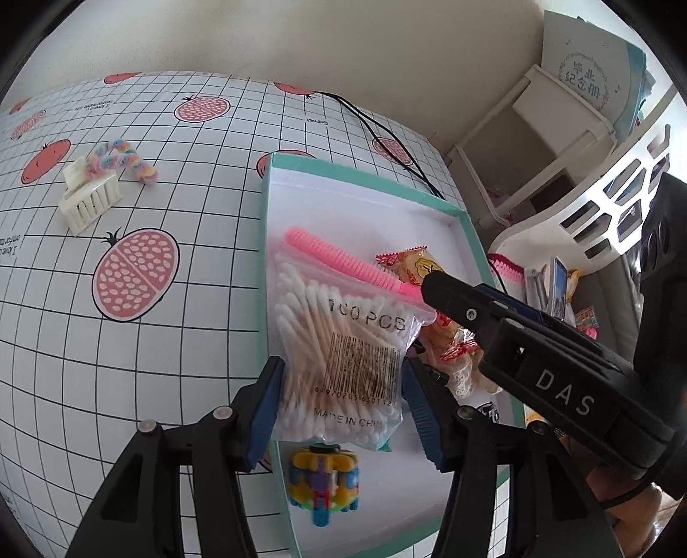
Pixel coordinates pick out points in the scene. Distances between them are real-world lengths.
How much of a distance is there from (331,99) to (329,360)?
39.5 cm

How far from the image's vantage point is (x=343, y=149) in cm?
27.9

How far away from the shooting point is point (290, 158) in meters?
0.191

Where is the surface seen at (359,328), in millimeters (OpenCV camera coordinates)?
(8, 14, 114)

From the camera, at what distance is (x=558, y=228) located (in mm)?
287

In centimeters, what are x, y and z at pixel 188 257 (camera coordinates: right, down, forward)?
(-10.3, -2.6, 15.6)

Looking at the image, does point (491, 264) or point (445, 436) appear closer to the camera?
point (445, 436)

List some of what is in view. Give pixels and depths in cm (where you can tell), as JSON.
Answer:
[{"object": "box", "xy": [264, 258], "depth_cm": 14.9}, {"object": "fuzzy pastel twisted hair tie", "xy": [123, 161]}, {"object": "cream toothed hair clip", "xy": [90, 200]}, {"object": "multicoloured block toy", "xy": [324, 485], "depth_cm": 9.9}]

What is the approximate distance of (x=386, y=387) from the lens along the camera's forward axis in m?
0.108

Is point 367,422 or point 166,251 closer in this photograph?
point 367,422

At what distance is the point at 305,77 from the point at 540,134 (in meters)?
0.412

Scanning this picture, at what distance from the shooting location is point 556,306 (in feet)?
1.005

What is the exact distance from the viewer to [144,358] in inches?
4.71

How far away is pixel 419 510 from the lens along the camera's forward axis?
0.147 m

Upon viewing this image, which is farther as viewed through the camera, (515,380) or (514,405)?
(514,405)

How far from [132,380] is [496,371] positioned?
6.95 inches

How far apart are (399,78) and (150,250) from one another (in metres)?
0.473

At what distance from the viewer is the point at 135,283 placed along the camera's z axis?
13.2 cm
